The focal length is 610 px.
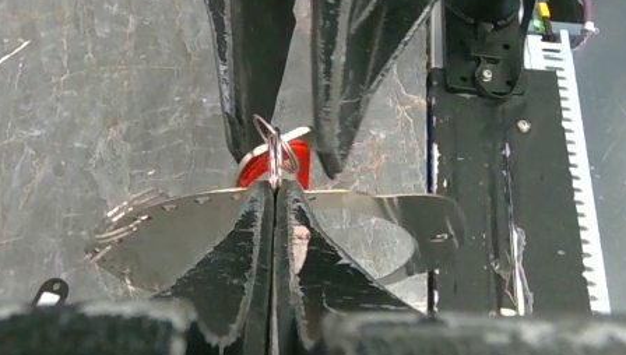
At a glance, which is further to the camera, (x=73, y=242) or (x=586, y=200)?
(x=586, y=200)

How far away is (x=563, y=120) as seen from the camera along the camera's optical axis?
0.526m

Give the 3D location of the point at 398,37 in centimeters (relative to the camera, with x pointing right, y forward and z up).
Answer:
(2.7, 18.8, 4.4)

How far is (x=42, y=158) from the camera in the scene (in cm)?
49.1

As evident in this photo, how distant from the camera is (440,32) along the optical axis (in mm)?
563

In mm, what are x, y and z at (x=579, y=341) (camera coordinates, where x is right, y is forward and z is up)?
(14, 34, -9)

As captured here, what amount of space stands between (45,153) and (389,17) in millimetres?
396

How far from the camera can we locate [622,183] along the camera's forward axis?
503mm

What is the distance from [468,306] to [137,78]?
0.333 meters

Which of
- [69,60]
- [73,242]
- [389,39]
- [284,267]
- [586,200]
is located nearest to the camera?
[284,267]

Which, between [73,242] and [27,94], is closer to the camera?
[73,242]

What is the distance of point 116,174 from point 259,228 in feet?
1.329

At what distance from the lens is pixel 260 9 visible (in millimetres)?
176

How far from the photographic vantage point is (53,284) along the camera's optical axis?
0.448m

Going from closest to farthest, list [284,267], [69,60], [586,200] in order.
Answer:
1. [284,267]
2. [586,200]
3. [69,60]

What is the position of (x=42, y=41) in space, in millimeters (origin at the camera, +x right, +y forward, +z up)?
(-253, 542, 127)

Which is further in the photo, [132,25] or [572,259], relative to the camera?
[132,25]

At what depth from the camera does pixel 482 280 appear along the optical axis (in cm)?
46.6

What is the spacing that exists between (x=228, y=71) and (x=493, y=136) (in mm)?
394

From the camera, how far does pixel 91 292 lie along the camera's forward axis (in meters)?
0.448

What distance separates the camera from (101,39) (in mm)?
545

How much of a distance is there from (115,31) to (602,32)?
45.9 centimetres
